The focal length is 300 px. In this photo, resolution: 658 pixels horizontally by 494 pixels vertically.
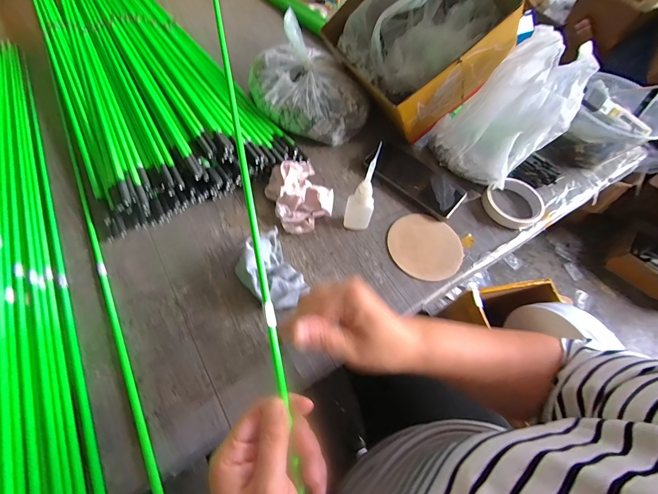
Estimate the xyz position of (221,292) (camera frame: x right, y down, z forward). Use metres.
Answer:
(-0.132, 0.056, 0.369)

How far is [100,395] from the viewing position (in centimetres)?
30.7

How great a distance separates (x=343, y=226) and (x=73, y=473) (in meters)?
0.38

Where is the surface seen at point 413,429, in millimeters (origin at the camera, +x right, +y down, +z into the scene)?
(114, 245, 402)

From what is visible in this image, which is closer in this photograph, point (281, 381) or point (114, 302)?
point (281, 381)

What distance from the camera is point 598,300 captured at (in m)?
1.15

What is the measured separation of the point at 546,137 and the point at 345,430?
1.872 feet

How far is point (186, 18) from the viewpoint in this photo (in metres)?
0.65

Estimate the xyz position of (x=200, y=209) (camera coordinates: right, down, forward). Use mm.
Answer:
(-181, -54, 422)

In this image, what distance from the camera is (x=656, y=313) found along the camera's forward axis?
3.649ft

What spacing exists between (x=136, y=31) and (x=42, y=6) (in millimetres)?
174

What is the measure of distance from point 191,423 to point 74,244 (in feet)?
0.89

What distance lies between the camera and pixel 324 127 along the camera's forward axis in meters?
0.47

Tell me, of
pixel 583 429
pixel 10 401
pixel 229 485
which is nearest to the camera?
pixel 229 485

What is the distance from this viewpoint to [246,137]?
44.8cm

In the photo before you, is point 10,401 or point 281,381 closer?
point 281,381

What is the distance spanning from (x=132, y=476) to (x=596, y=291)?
1518 mm

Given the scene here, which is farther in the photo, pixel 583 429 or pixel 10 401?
pixel 10 401

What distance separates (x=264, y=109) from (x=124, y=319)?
1.198 ft

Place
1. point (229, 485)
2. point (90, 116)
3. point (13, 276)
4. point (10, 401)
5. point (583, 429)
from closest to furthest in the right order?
point (229, 485) < point (583, 429) < point (10, 401) < point (13, 276) < point (90, 116)

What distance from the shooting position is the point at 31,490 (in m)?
0.26

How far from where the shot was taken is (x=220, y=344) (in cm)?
34.2

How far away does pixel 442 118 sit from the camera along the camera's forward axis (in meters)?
0.49
